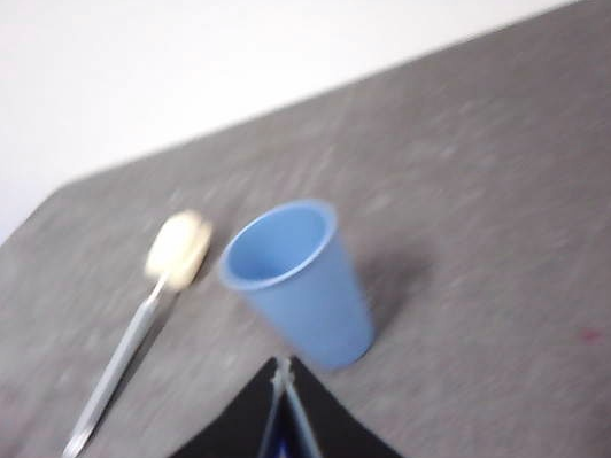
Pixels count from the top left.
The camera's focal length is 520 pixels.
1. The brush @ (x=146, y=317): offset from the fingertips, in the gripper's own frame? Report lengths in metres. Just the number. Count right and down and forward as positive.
-0.143, 0.170, 0.373
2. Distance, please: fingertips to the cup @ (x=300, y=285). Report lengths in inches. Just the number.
7.1
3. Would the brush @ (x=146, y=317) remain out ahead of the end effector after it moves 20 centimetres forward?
yes
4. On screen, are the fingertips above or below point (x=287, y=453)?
above
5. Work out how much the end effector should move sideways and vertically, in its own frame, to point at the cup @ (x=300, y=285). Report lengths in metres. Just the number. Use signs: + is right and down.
0.011, 0.049
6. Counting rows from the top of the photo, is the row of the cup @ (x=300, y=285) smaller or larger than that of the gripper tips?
smaller
